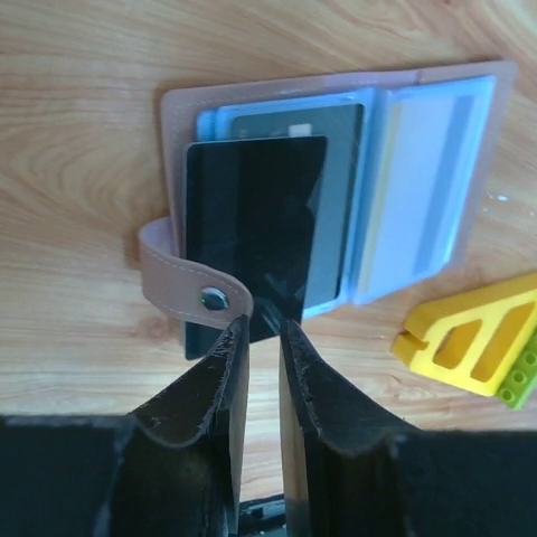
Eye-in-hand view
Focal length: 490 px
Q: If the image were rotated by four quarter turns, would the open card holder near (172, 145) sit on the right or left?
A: left
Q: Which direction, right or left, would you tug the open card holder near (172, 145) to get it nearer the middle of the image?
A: right
